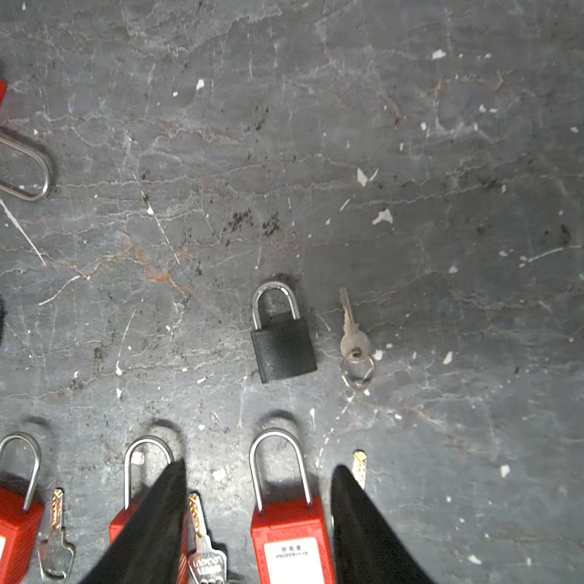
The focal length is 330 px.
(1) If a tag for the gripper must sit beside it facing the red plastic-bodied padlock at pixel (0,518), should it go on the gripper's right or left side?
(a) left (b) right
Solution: (a) left
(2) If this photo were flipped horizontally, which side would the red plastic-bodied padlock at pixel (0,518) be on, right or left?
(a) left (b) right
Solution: (b) right
